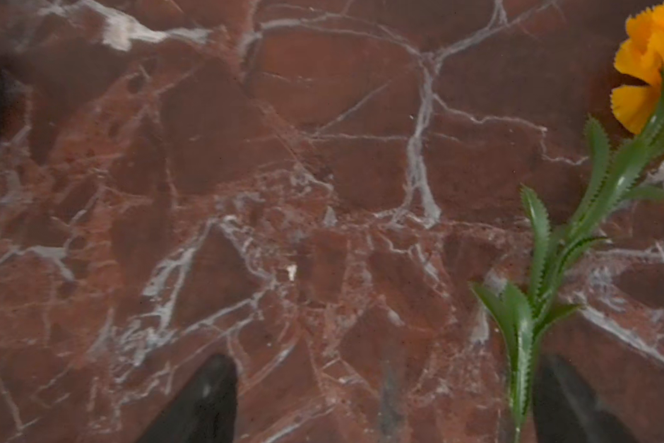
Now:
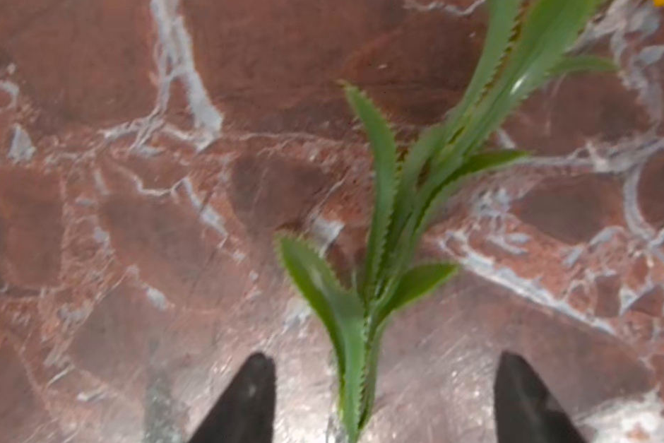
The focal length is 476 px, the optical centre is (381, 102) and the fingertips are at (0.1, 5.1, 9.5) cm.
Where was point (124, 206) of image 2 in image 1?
[381, 258]
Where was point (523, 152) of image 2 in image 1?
[616, 246]
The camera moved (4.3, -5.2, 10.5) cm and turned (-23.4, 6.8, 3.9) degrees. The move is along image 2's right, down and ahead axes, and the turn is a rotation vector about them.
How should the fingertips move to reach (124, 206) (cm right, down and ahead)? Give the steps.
Same point in image 1: (381, 258)
Lens distortion: small
Without the rotation = (381, 258) rotated by (23.4, -6.8, -3.9) degrees = (328, 60)
Disparity in x = 328 - 124 = 204 px
Pixels from centre = 328 - 381 = -53 px
Depth = (focal length * move right - pixels from centre * move ahead) / disparity = (476 * 4.3 - (-53) * 10.5) / 204 = (2046.8 - (-556.5)) / 204 = 2603.3 / 204 = 12.8 cm
Right of the camera ~ -6.9 cm
Down from the camera ~ 2.6 cm
Offset = (right, down, depth) - fingertips = (-6.9, 2.6, 12.8) - (0.1, 5.1, 9.5) = (-7.0, -2.5, 3.3) cm
Is that point where the fingertips would close? no
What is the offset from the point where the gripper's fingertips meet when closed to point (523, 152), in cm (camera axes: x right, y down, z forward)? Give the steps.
Same point in image 1: (616, 246)
Lens distortion: small, but non-square pixels can throw off triangulation
Estimated depth ~ 12.9 cm
Right of the camera = (x - centre x) * depth / focal length = (523 - 381) * 12.9 / 476 = 3.8 cm
Down from the camera = (y - centre y) * depth / focal length = (152 - 102) * 12.9 / 476 = 1.4 cm
Offset = (right, down, depth) - fingertips = (3.8, 1.4, 12.9) - (0.1, 5.1, 9.5) = (3.7, -3.7, 3.4) cm
Is that point where the fingertips would close? no
